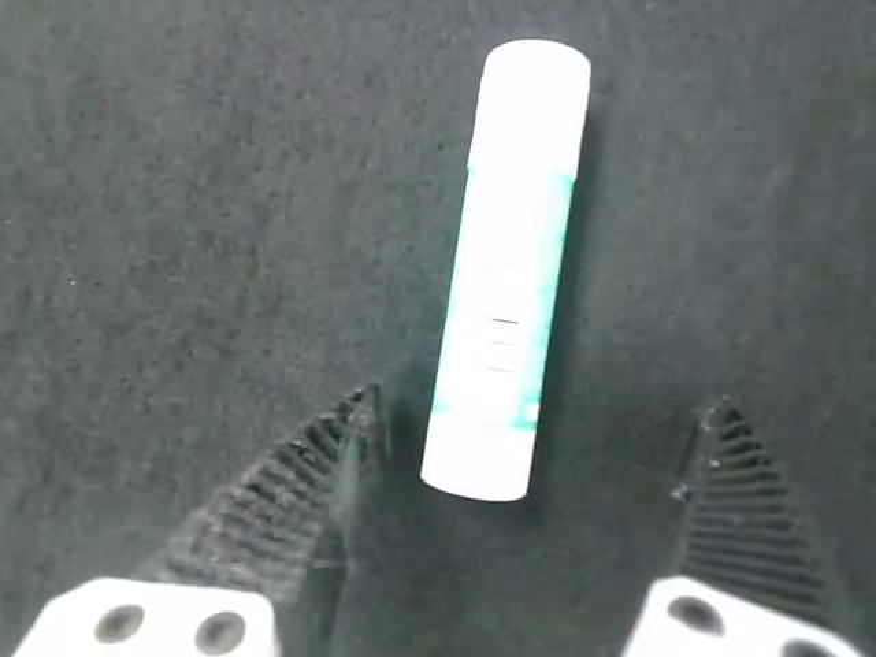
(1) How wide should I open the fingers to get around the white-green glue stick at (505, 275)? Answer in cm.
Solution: Probably around 2.4 cm.
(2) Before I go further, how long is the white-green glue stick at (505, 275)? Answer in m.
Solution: close to 0.101 m
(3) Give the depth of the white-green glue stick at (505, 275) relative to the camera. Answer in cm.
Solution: 13.4 cm.
